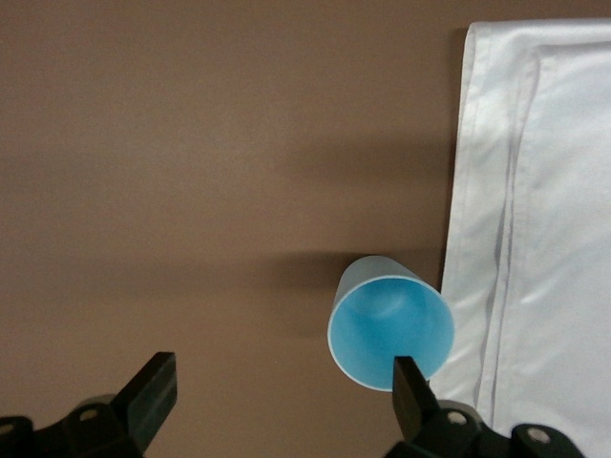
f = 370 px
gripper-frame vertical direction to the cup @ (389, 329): down
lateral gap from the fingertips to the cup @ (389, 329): 74 mm to the right
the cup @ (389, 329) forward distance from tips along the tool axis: 126 mm
